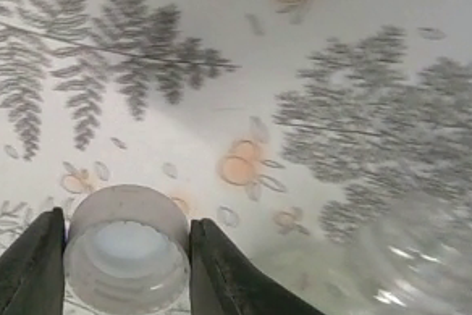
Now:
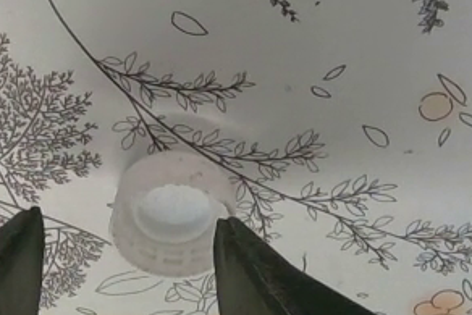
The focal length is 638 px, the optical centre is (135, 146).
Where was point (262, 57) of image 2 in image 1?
out of view
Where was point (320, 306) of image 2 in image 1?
on the gripper
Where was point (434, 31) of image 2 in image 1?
out of view
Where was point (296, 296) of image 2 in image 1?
on the gripper
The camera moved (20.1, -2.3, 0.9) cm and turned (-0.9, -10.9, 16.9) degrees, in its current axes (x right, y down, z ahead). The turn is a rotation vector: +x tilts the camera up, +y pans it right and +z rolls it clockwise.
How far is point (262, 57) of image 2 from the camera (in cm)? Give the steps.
In image 1: out of view, so can't triangulate
Estimated depth ≈ 14.0 cm
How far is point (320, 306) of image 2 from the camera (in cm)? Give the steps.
In image 1: it moves with the camera, so can't triangulate
Estimated depth ≈ 9.0 cm
